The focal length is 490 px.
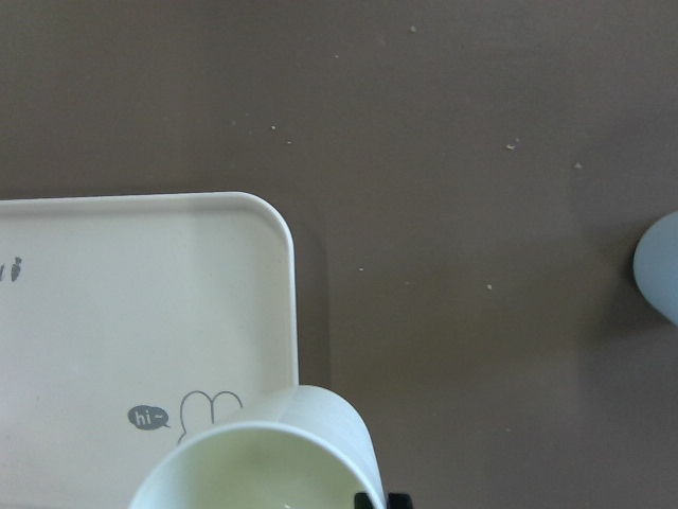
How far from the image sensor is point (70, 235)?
315mm

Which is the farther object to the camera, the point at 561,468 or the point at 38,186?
the point at 38,186

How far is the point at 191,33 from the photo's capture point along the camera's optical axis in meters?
0.293

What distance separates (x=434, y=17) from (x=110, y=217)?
22.7cm

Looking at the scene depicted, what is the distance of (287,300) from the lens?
291 millimetres

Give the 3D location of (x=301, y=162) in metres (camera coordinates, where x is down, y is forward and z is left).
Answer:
(-0.053, 0.286, 0.023)

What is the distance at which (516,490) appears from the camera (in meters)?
0.276

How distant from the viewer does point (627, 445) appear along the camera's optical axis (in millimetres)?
264

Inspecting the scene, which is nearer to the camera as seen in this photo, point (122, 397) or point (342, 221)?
point (342, 221)

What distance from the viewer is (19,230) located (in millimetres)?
321

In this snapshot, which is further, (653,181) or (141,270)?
(141,270)

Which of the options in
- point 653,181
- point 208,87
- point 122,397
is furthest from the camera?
point 122,397

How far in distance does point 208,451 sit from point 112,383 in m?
0.154

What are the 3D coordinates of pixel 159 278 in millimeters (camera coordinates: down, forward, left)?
(16, 306, 113)

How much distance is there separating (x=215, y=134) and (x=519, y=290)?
198mm

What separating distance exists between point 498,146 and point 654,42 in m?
0.091

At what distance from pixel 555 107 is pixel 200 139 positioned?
7.95 inches

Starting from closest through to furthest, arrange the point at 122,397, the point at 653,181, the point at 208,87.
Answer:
the point at 653,181
the point at 208,87
the point at 122,397

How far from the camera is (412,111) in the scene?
10.74 inches

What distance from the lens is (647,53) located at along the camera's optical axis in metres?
0.250

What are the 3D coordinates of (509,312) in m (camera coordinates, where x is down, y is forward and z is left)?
(0.033, 0.270, -0.093)

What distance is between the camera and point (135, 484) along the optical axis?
31.8 centimetres

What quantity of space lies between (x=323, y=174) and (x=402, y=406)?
5.60 inches
